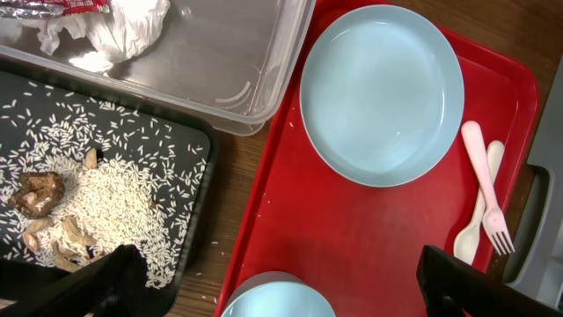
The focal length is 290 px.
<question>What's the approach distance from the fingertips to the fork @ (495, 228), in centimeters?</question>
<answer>Approx. 19.3 centimeters.</answer>
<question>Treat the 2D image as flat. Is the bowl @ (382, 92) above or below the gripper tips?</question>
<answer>The bowl @ (382, 92) appears above the gripper tips in the 2D image.</answer>
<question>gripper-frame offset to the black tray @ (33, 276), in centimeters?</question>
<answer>The gripper should go 22.6 centimeters to the left, 13.7 centimeters down and 11.2 centimeters forward.</answer>
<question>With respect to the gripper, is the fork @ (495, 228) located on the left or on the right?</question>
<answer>For the fork @ (495, 228), it's right.</answer>
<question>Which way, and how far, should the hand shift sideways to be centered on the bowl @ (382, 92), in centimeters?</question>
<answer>It comes to 10.9 centimeters to the right.</answer>
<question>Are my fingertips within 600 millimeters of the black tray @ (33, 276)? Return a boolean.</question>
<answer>True</answer>
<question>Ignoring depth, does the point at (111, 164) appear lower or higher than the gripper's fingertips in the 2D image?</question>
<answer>The point at (111, 164) is higher in the 2D image.</answer>
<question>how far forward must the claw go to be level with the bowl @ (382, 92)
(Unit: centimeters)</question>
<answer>Approximately 24.2 centimeters.</answer>
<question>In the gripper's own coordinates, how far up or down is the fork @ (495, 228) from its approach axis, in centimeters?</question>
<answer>The up/down offset of the fork @ (495, 228) from the tool axis, in gripper coordinates, is 14.7 centimeters down.</answer>
